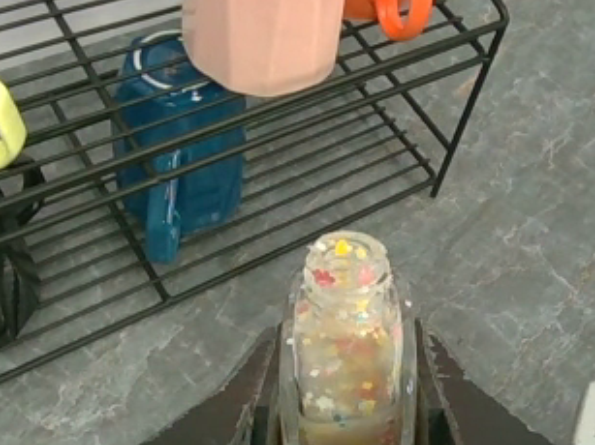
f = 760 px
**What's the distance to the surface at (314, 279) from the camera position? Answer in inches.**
The surface at (314, 279) sits about 4.6 inches away.

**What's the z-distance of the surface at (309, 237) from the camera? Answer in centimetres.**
It's about 52.2 centimetres away.

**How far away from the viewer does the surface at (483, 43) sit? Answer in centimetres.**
Maybe 65.4 centimetres.

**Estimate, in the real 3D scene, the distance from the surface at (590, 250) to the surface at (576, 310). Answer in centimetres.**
About 5.6 centimetres apart.

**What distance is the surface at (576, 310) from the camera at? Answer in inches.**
20.3 inches or so.

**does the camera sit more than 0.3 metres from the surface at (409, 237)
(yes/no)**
Yes

